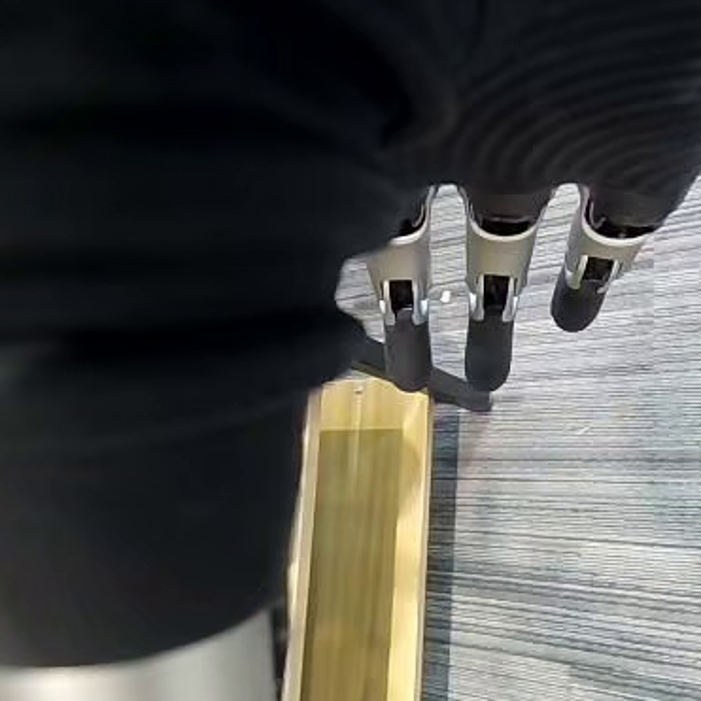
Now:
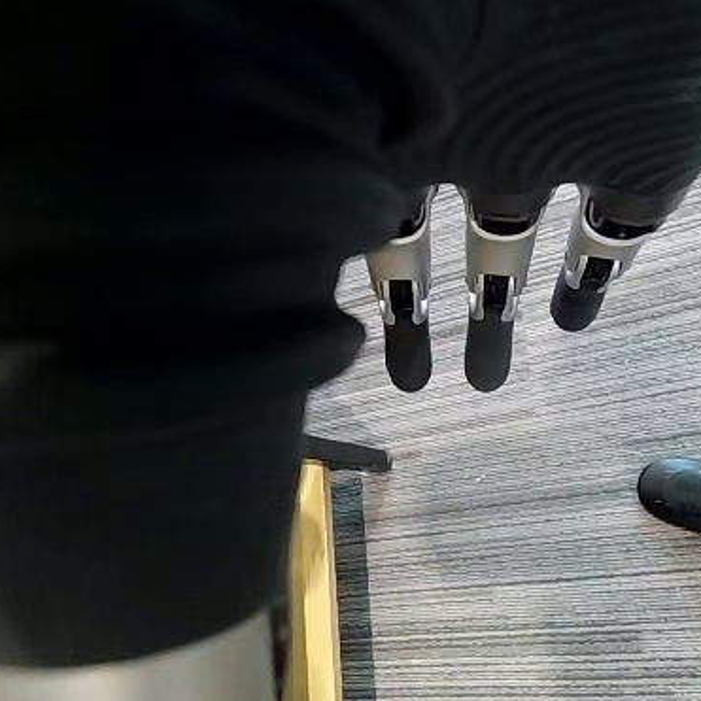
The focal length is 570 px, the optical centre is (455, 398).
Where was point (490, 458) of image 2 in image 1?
[597, 411]
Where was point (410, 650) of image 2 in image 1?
[490, 590]
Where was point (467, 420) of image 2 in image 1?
[577, 369]
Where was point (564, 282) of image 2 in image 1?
on the gripper
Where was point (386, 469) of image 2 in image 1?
[486, 410]
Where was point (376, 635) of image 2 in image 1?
[458, 571]
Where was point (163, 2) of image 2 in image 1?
on the gripper
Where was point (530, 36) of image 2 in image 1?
on the gripper
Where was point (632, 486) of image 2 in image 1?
out of view
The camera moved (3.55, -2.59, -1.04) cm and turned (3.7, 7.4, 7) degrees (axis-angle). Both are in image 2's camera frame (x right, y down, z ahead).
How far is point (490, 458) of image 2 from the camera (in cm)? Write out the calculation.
Same point in image 1: (597, 411)
Lens distortion: small
Corrected for the turn = (597, 411) rotated by (-3.7, -7.4, -7) degrees = (524, 435)
Disparity in x = 524 - 490 = 34 px
Pixels from centre = 524 - 455 = 69 px
Depth = (focal length * move right - pixels from centre * move ahead) / disparity = (570 * 3.55 - 69 * (-1.04)) / 34 = (2023.5 - (-71.76)) / 34 = 2095.26 / 34 = 61.6 cm
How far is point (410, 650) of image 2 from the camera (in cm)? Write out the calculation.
Same point in image 1: (490, 590)
Lens distortion: small
Corrected for the turn = (490, 590) rotated by (-3.7, -7.4, -7) degrees = (442, 630)
Disparity in x = 442 - 410 = 32 px
Pixels from centre = 442 - 455 = -13 px
Depth = (focal length * move right - pixels from centre * move ahead) / disparity = (570 * 3.55 - (-13) * (-1.04)) / 32 = (2023.5 - 13.52) / 32 = 2009.98 / 32 = 62.8 cm
